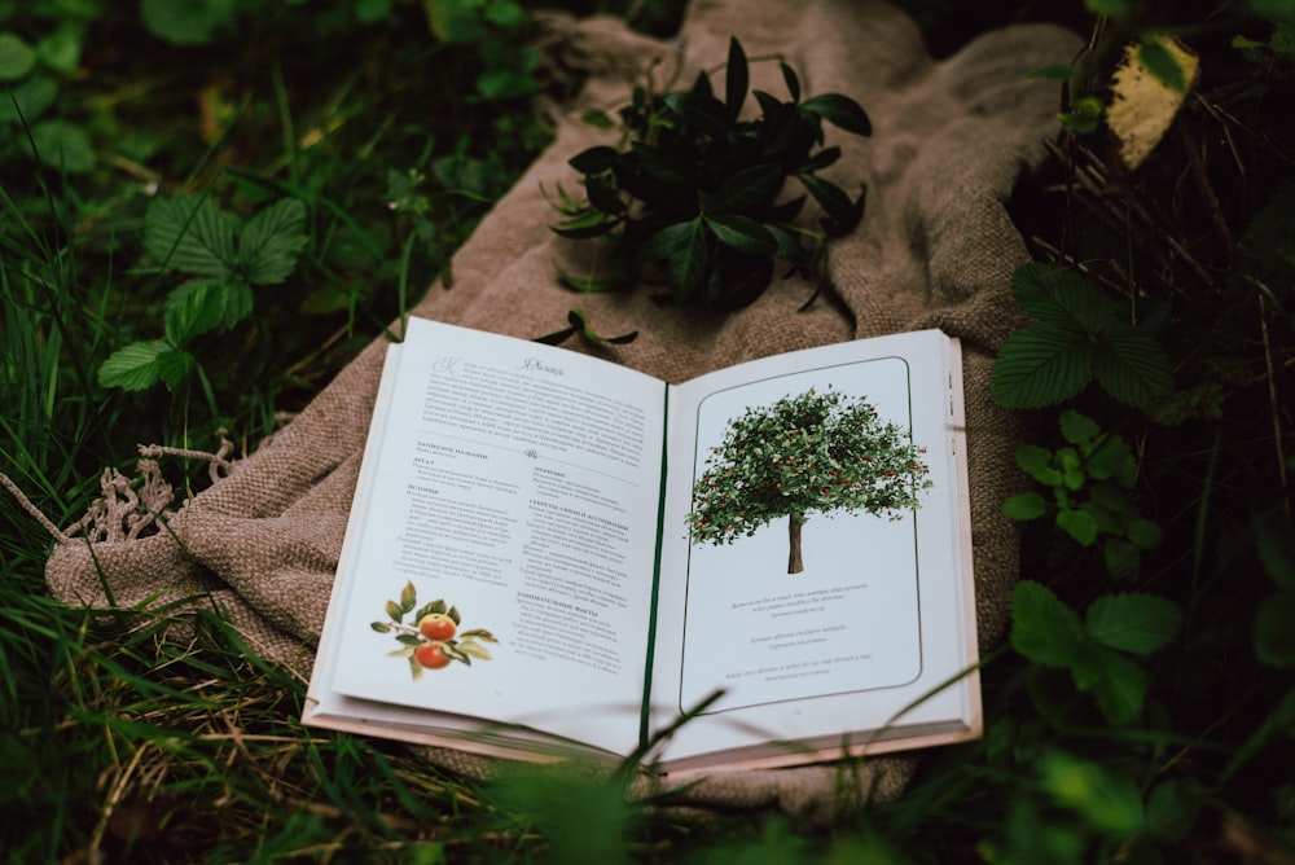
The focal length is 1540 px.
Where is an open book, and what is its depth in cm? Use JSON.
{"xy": [655, 557], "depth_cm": 77.4}
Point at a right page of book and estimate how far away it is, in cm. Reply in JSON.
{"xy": [815, 556], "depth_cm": 73.7}
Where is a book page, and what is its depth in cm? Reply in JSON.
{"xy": [503, 540], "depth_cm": 75.7}
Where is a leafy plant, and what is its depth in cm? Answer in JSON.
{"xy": [712, 187], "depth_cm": 85.4}
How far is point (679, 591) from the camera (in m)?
0.758
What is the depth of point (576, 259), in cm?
90.3
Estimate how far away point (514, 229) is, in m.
0.927
